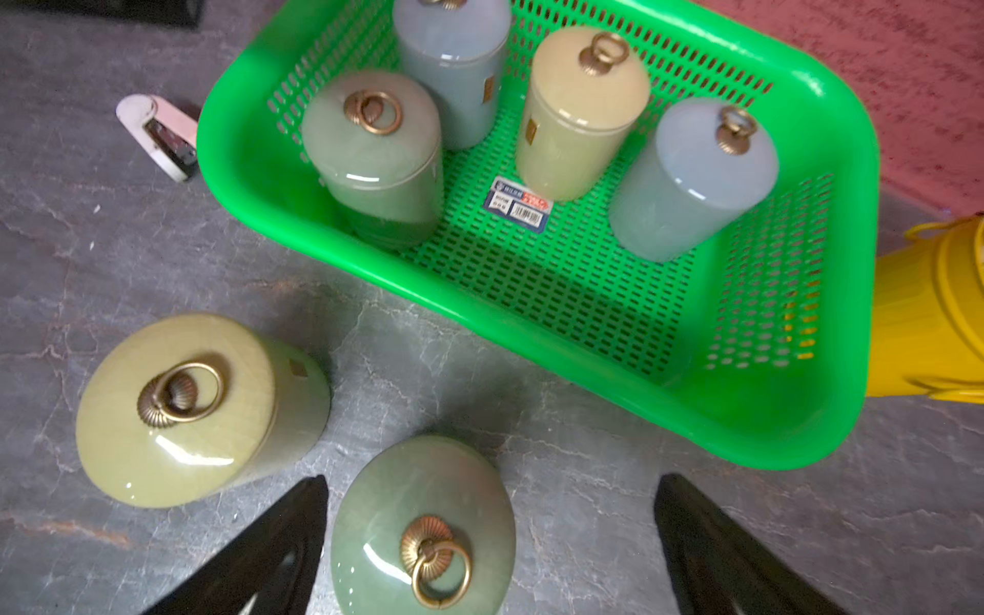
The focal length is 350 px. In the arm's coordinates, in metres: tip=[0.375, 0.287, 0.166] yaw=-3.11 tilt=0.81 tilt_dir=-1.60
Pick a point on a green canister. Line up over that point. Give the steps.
Green canister: pixel (426, 528)
Spot straight below the gripper: (478, 473)
Error right in the image ≈ -0.022 m
Error up in the image ≈ -0.018 m
Image right, in the arm's axes = (cos(yaw), sin(yaw)) = (cos(-3.11), sin(-3.11)) = (-1.000, -0.032)
Image up, in the arm's axes = (-sin(yaw), cos(yaw)) = (0.032, -1.000)
Move = error right × image right + error up × image up = -0.022 × (-1.000, -0.032) + (-0.018) × (0.032, -1.000) = (0.021, 0.019) m
New position = tip + move = (0.375, 0.287) + (0.021, 0.019) = (0.396, 0.306) m
Distance to move = √(0.021² + 0.019²) = 0.028 m
Lined up to begin with (within 0.02 m)? 0.028 ≥ 0.02, so no
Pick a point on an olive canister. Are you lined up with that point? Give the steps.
Olive canister: pixel (176, 410)
Spot straight below the gripper: (478, 473)
Error right in the image ≈ -0.127 m
Error up in the image ≈ 0.024 m
Image right, in the arm's axes = (cos(yaw), sin(yaw)) = (cos(-3.11), sin(-3.11)) = (-1.000, -0.032)
Image up, in the arm's axes = (-sin(yaw), cos(yaw)) = (0.032, -1.000)
Move = error right × image right + error up × image up = -0.127 × (-1.000, -0.032) + 0.024 × (0.032, -1.000) = (0.128, -0.020) m
New position = tip + move = (0.375, 0.287) + (0.128, -0.020) = (0.503, 0.267) m
Distance to move = √(0.128² + (-0.020)²) = 0.130 m
Lined up (within 0.02 m)? 0.130 ≥ 0.02, so no
